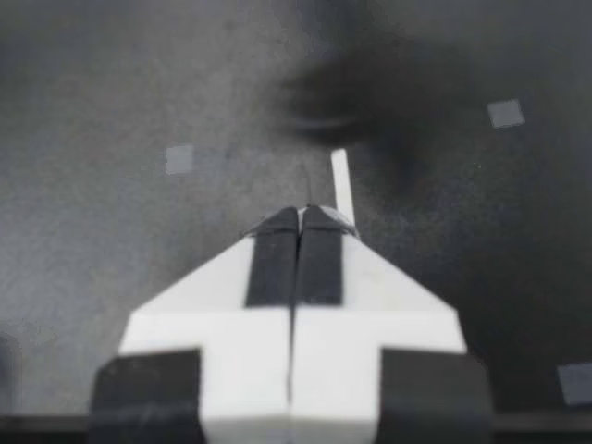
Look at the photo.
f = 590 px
Is the strip near <342, 185> out past 200 millimeters from the camera? Return a boolean. -> true
What depth would a depth sensor at the camera report for pixel <325, 108> (mm)? Reply in plain English. -> 409 millimeters or so.
What is the distance between the camera and pixel <259, 168> (mm)? Reply in plain English. -> Approximately 393 millimeters.
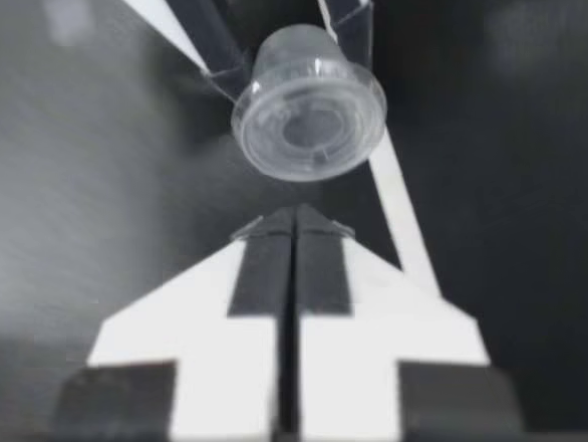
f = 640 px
Is pixel <196, 127> out past 410 millimeters from the camera? Return a boolean. -> false
What depth would a depth sensor at the camera report for pixel <133, 190> (mm)? Reply in plain English. -> 252 millimeters or so.
What is the distance between the camera and pixel <394, 258> (mm)? Reply in plain English. -> Approximately 216 millimeters.
